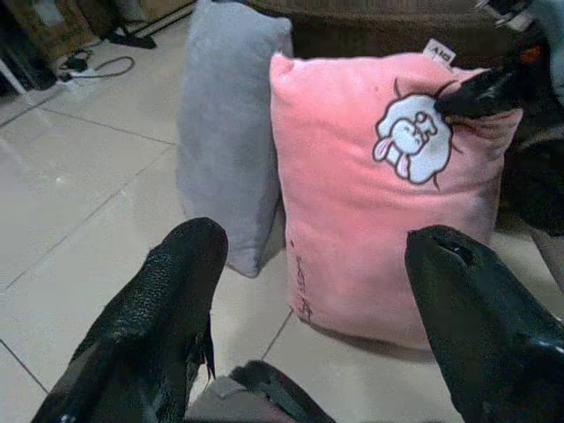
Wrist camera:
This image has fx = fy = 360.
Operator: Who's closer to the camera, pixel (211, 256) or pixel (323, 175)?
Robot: Pixel (211, 256)
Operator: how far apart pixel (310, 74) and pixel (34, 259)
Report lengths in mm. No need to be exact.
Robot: 741 mm
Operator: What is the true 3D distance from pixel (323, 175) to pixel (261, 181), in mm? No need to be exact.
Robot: 145 mm
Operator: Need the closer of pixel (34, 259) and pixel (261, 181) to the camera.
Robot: Pixel (261, 181)
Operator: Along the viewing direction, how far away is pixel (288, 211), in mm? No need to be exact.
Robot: 492 mm
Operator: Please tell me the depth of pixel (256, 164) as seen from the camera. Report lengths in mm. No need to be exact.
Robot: 522 mm
